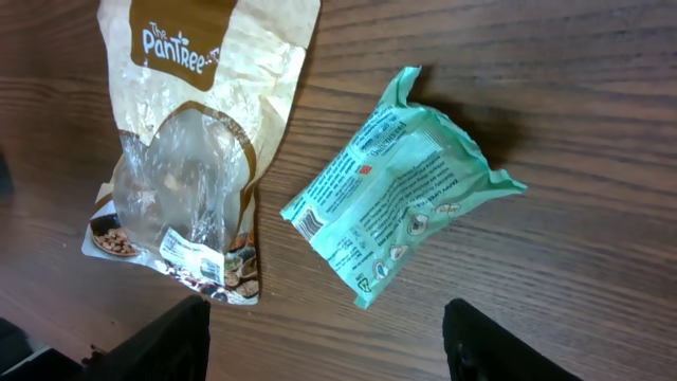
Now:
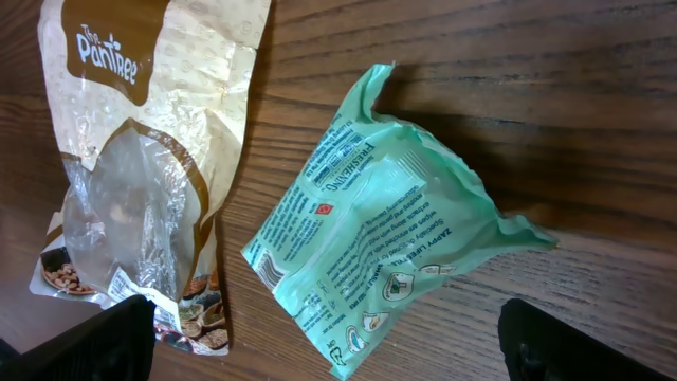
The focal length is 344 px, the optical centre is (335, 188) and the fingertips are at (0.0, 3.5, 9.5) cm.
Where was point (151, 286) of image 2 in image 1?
[201, 242]
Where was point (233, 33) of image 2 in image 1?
[287, 35]
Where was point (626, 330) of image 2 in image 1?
[568, 251]
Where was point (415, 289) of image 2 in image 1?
[428, 227]
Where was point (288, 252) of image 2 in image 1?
[331, 205]
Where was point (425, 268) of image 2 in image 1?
[440, 207]
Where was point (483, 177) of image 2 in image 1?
[480, 145]
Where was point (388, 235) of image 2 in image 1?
[415, 185]
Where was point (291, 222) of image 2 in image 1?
[337, 181]
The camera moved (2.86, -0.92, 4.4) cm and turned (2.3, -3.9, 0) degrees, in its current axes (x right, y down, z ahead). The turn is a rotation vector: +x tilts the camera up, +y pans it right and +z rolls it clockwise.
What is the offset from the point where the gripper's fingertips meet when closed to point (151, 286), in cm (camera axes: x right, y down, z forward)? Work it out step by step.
Match in image 1: (201, 242)
Lens distortion: small
Without the rotation = (201, 242) rotated by (-2.3, 3.9, 0) degrees = (226, 255)
Shift in x = 226 - 151 = 75 px
Pixels from centre = 226 - 335 = -109 px
Depth = (focal length * move right - pixels from centre * move ahead) / shift = (344 * 2.86 - (-109) * 4.4) / 75 = (983.84 - (-479.6)) / 75 = 1463.44 / 75 = 19.5 cm
Right of the camera = (x - centre x) * depth / focal length = (151 - 335) * 19.5 / 344 = -10.4 cm
Down from the camera = (y - centre y) * depth / focal length = (286 - 188) * 19.5 / 344 = 5.6 cm
From the fingertips = (right, down, depth) - fingertips = (-10.4, 5.6, 19.5) - (0.0, 3.5, 9.5) = (-10.4, 2.1, 10.0) cm
Between the fingers? no
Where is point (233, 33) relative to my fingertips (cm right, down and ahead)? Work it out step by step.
Match in image 1: (287, 35)
Lens distortion: small
Without the rotation = (287, 35) rotated by (-2.3, 3.9, 0) degrees = (311, 52)
Shift in x = 311 - 233 = 78 px
Pixels from centre = 311 - 335 = -24 px
Depth = (focal length * move right - pixels from centre * move ahead) / shift = (344 * 2.86 - (-24) * 4.4) / 78 = (983.84 - (-105.6)) / 78 = 1089.44 / 78 = 14.0 cm
Right of the camera = (x - centre x) * depth / focal length = (233 - 335) * 14.0 / 344 = -4.2 cm
Down from the camera = (y - centre y) * depth / focal length = (33 - 188) * 14.0 / 344 = -6.3 cm
From the fingertips = (right, down, depth) - fingertips = (-4.2, -6.3, 14.0) - (0.0, 3.5, 9.5) = (-4.2, -9.8, 4.5) cm
Between the fingers? no
